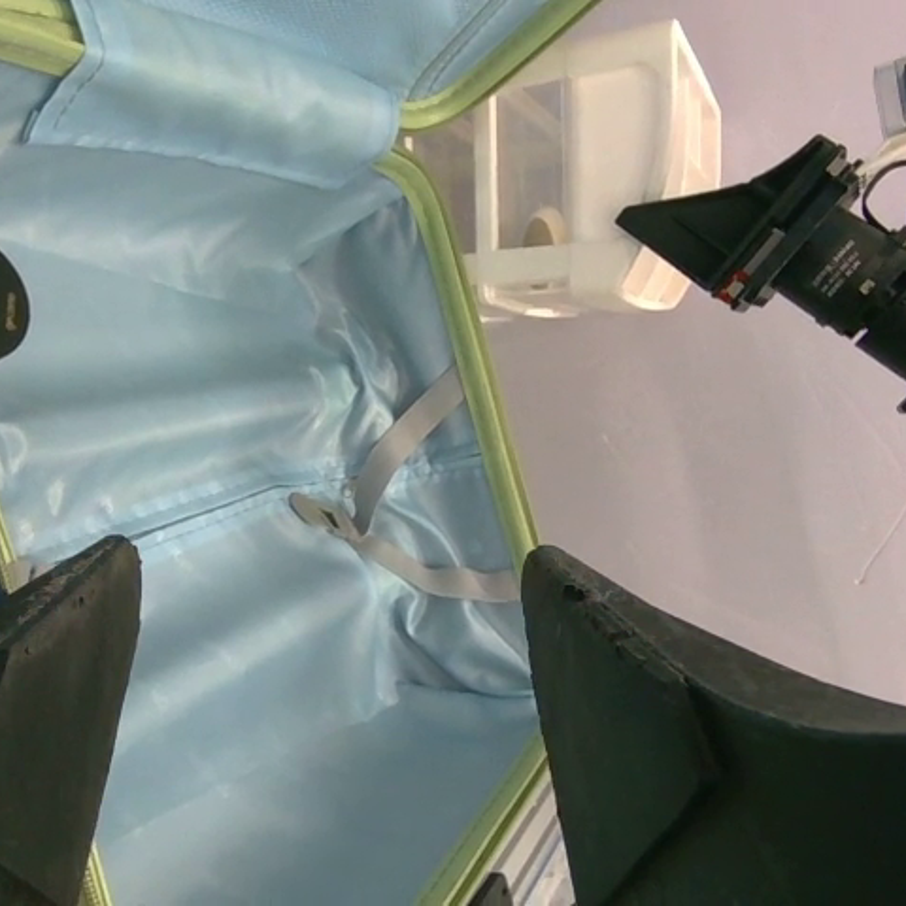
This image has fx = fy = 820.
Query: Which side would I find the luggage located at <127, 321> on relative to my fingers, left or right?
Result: left
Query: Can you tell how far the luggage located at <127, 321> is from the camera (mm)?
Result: approx. 460 mm
